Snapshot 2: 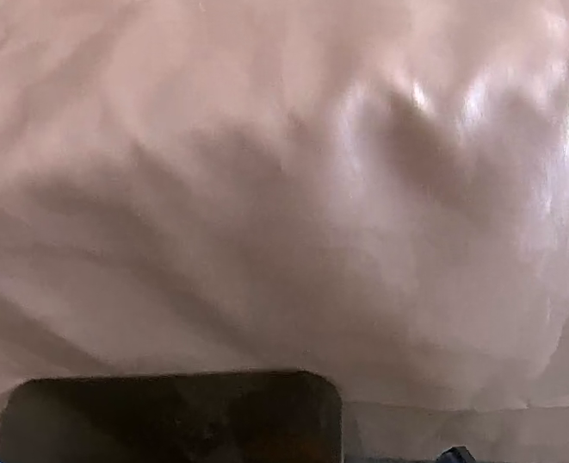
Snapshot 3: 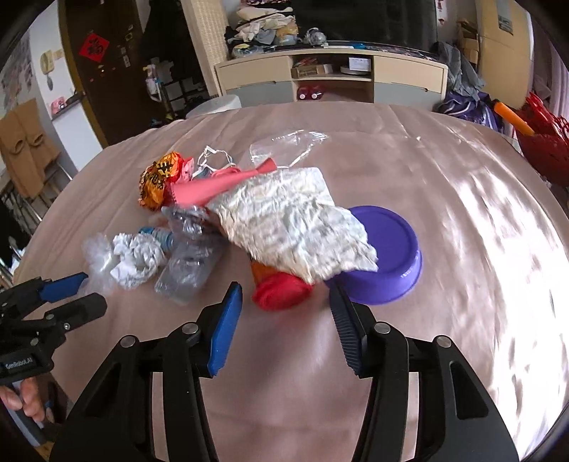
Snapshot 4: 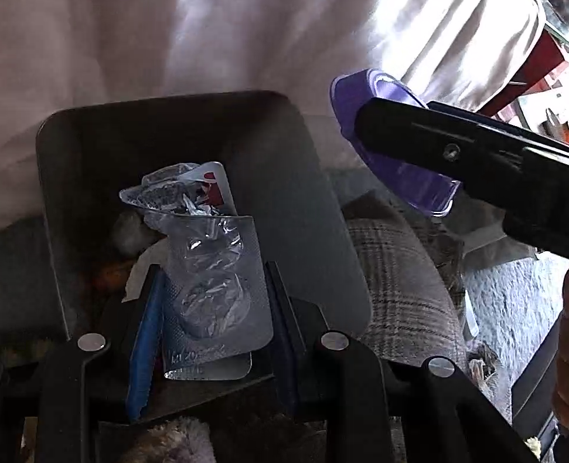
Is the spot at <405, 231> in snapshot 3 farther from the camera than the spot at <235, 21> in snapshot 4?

no

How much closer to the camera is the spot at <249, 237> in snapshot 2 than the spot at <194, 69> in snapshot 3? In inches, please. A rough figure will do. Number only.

45

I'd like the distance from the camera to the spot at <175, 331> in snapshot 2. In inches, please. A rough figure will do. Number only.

8

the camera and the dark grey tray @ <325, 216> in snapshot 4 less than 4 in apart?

no

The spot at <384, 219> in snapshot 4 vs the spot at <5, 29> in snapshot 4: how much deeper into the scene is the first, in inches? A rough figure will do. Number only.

13

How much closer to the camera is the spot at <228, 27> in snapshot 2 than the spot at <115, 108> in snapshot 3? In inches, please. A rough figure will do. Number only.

47

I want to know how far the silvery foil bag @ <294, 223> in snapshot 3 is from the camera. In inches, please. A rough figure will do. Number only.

5

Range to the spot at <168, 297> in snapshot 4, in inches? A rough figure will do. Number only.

4

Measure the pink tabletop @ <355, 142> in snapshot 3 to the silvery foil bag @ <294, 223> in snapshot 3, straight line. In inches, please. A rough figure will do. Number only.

7

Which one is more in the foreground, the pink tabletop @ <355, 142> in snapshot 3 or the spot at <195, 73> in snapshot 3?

pink tabletop @ <355, 142> in snapshot 3

